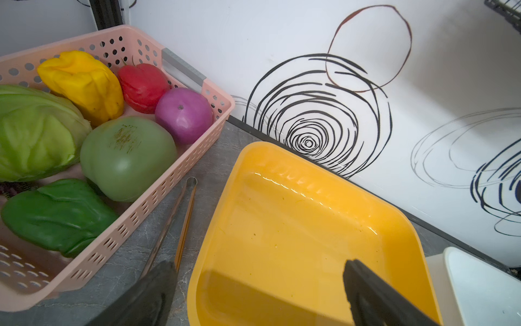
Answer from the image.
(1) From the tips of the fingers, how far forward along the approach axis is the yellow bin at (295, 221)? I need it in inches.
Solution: 7.3 inches
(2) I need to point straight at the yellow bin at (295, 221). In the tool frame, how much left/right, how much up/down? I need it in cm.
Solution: 6.7 centimetres right; 14.4 centimetres down
